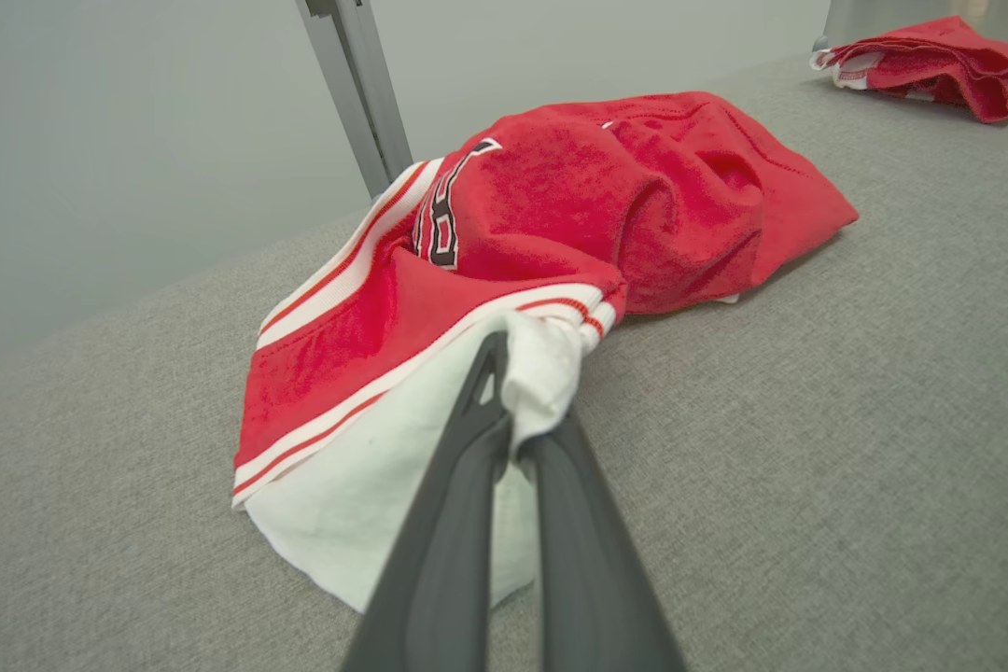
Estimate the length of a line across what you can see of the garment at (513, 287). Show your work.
Physical span ≈ 30.5 cm
Edge pixels: (236, 507), (737, 110)
Span in pixels = sqrt((737 - 236)^2 + (507 - 110)^2) = 639 px
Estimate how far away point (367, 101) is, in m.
0.586
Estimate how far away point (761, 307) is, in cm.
21.1
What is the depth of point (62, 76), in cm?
42.5
